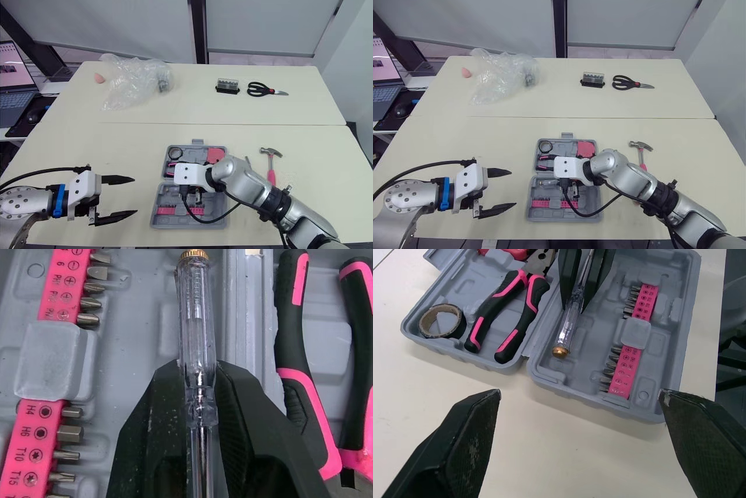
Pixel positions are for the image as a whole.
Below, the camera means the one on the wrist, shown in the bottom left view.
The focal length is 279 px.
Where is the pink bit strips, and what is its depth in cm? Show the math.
Location: (63, 273)
Edges: (48, 270), (86, 278)
Size in pixels = √((86 - 48)² + (278 - 270)²) = 39 px
True size ≈ 1.6 cm
Distance from the camera = focal length · true size / size in pixels = 279 · 1.6 / 39 = 11.4 cm
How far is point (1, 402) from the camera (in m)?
0.115
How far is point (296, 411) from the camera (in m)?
0.108
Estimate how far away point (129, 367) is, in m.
0.118
